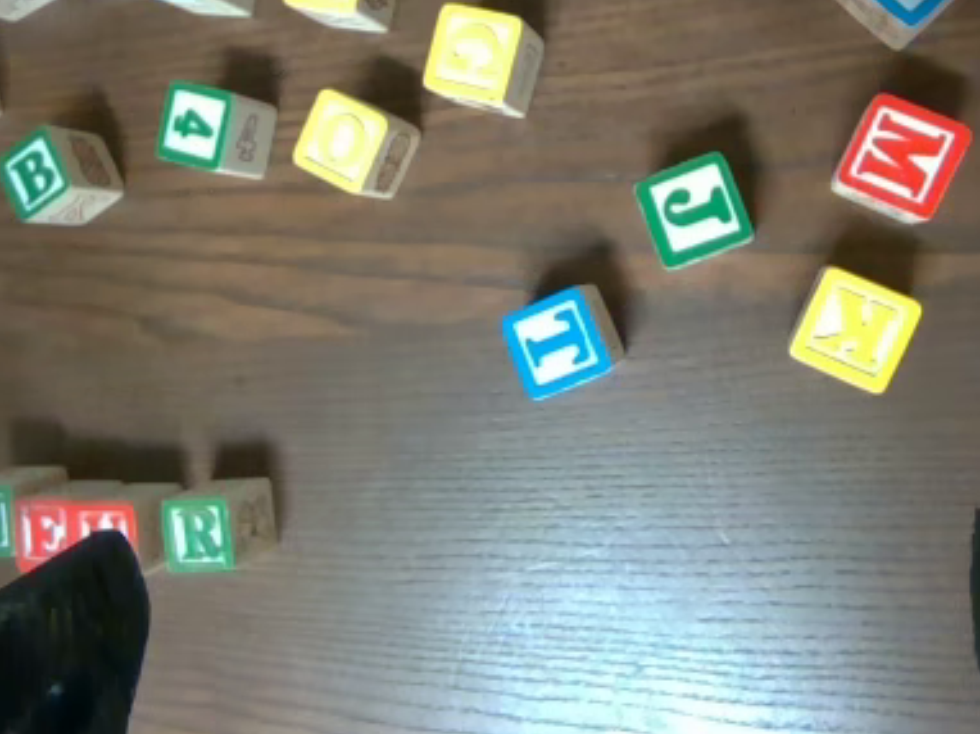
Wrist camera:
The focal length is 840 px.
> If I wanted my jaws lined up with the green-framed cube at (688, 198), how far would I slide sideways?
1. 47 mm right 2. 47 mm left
1
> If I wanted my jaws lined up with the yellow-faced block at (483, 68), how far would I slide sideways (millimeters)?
19 mm left.
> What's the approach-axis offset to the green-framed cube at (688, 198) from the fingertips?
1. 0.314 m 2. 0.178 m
2
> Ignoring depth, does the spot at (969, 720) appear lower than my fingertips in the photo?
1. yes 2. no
1
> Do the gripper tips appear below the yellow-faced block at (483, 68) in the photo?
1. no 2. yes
2
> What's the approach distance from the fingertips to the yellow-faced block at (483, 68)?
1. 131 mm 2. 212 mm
2
